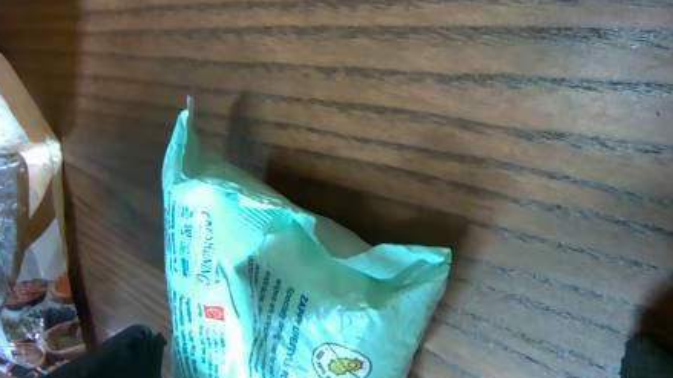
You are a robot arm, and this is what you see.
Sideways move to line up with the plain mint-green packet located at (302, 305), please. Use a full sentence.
Lining my fingers up with the plain mint-green packet located at (302, 305) takes a sideways move of 0.020 m left.
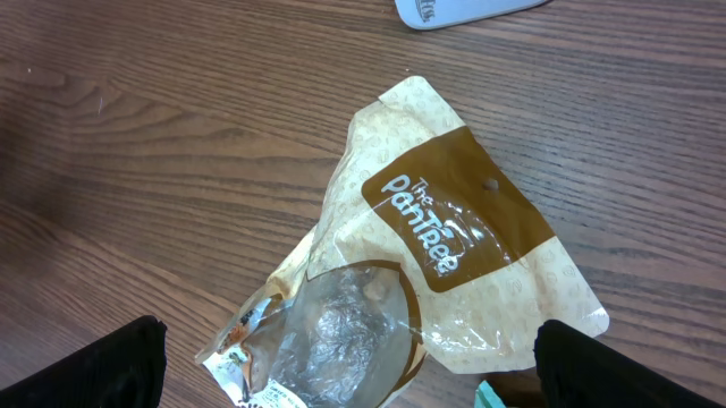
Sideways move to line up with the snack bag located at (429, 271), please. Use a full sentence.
Lining my fingers up with the snack bag located at (429, 271) takes a sideways move of 0.032 m right.
